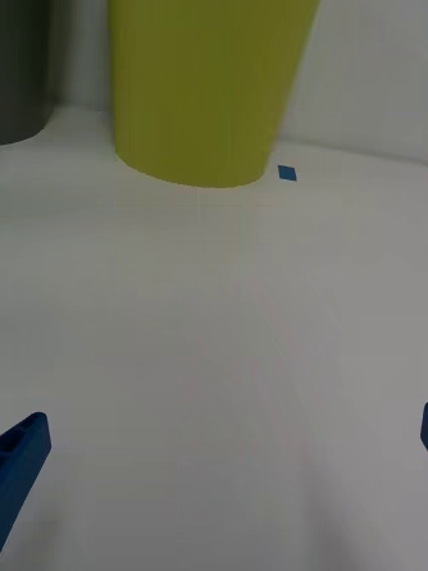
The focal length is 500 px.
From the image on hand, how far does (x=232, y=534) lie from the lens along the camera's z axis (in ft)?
0.664

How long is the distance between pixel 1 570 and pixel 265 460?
114 mm

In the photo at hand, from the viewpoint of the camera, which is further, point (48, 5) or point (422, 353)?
point (48, 5)

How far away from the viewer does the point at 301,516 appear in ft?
0.698

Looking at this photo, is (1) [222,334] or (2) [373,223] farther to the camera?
(2) [373,223]

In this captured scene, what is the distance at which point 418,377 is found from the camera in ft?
0.973

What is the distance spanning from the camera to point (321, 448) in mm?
244

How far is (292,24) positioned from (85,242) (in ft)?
0.794

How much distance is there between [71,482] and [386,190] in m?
0.451

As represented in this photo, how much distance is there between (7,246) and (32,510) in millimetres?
193

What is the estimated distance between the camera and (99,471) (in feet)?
0.710

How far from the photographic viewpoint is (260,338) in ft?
0.998

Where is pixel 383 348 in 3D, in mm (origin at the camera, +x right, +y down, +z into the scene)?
(108, 40, 314)

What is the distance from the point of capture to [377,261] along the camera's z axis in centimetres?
40.4

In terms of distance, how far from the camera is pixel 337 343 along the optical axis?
1.020ft

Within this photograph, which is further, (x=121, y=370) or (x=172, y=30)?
(x=172, y=30)

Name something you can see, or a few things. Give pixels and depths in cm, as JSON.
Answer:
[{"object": "light green bin", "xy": [219, 21], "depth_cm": 37.4}]

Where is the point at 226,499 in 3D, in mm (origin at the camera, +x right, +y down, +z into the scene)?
(5, 91, 214)
